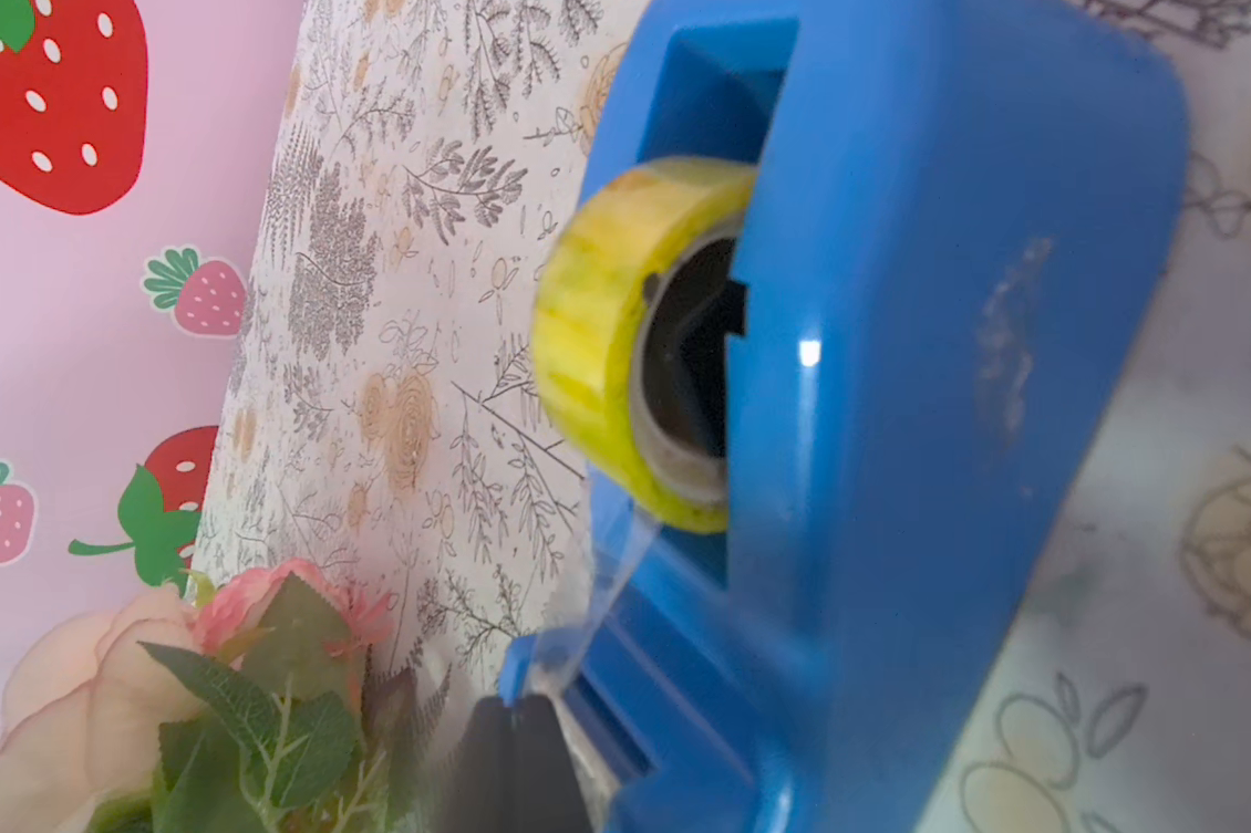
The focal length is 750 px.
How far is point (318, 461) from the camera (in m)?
0.373
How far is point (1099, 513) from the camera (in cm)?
9.3
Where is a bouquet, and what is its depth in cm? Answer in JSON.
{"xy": [208, 752], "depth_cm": 21.2}
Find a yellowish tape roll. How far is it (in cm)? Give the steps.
Pixel: (673, 204)
Opposite edges: (624, 488), (651, 162)
Size in pixels = sqrt((651 - 624)**2 + (488 - 162)**2) = 327 px
Real size ~ 3.8 cm
Depth = focal length * real size / size in pixels = 750 * 3.8 / 327 = 8.7 cm
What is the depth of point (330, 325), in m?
0.388
